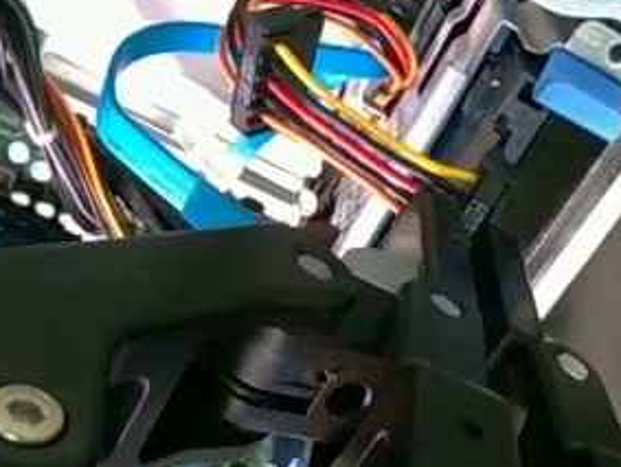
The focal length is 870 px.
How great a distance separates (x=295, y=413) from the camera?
0.111m

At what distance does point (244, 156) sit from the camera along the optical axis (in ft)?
0.883

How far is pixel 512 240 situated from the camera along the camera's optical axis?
0.512ft

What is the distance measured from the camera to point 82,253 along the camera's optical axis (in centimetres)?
9.8

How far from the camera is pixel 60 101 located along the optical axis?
10.44 inches

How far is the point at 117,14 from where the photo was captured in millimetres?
319

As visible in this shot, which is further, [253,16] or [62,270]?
[253,16]

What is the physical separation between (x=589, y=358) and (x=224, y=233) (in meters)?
0.196

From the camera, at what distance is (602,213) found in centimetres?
16.7

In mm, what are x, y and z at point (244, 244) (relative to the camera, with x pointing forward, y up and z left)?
(115, -2, 8)

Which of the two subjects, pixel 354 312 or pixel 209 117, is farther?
pixel 209 117

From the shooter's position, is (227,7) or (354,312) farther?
(227,7)

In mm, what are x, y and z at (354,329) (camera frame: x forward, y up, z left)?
(120, -13, -6)

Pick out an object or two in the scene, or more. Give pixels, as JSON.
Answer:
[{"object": "blue ribbon cable", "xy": [139, 147]}]

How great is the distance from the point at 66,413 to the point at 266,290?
0.036 metres

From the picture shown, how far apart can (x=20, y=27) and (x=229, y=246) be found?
169 mm

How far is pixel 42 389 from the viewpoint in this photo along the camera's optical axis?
78 millimetres

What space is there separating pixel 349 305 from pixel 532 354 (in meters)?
0.029
